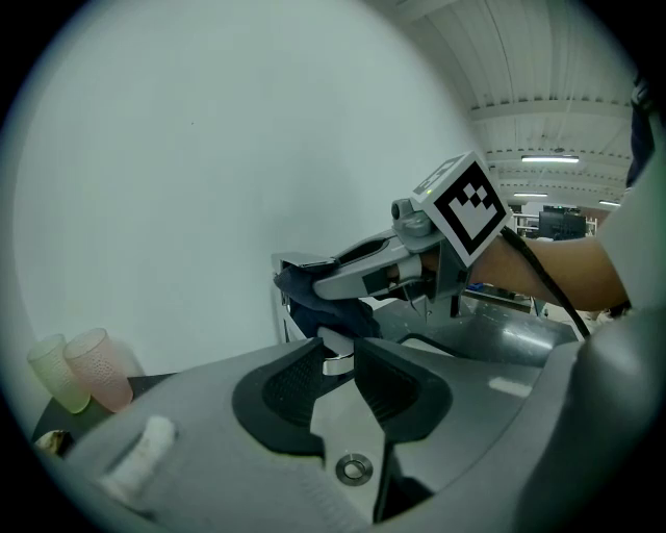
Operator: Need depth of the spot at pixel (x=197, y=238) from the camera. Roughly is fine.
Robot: Estimated at 17 centimetres.
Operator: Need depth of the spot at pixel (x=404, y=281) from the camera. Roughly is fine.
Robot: Estimated at 13 centimetres.
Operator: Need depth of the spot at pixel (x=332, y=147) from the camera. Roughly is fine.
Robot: Estimated at 27 centimetres.
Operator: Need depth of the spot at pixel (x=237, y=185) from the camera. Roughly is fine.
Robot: Estimated at 19 centimetres.
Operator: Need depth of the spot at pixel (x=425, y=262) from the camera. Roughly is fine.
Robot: Estimated at 13 centimetres.
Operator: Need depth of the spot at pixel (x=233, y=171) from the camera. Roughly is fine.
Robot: Estimated at 18 centimetres.
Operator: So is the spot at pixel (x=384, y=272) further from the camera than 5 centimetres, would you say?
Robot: yes
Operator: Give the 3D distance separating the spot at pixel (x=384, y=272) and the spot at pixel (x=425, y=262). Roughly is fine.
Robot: ~4 centimetres
